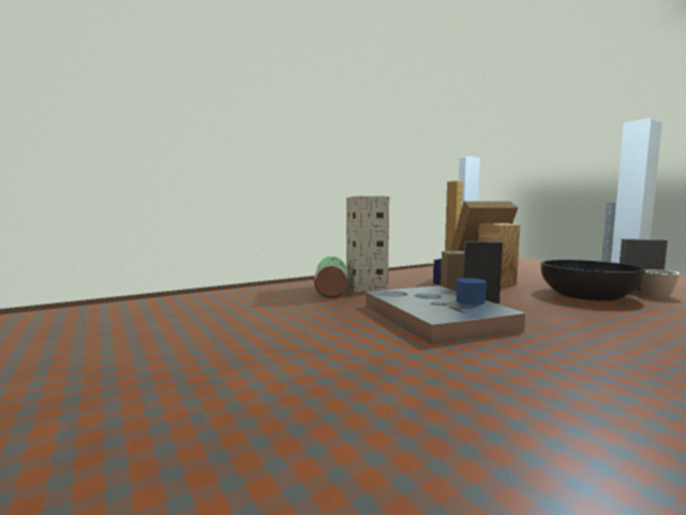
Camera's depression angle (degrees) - 7°
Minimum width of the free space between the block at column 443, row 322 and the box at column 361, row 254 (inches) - 4 inches
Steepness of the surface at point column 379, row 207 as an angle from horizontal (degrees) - 90°
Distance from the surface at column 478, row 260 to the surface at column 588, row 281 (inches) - 8 inches
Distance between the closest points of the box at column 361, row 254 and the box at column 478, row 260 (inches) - 6 inches
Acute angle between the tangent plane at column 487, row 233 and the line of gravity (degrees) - 0°
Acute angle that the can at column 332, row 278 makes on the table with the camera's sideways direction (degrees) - 89°
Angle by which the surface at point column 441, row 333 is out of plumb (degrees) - 0°
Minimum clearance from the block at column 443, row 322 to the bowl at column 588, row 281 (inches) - 8 inches
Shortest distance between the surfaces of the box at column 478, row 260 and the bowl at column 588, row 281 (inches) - 5 inches
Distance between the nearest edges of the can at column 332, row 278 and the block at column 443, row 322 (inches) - 3 inches
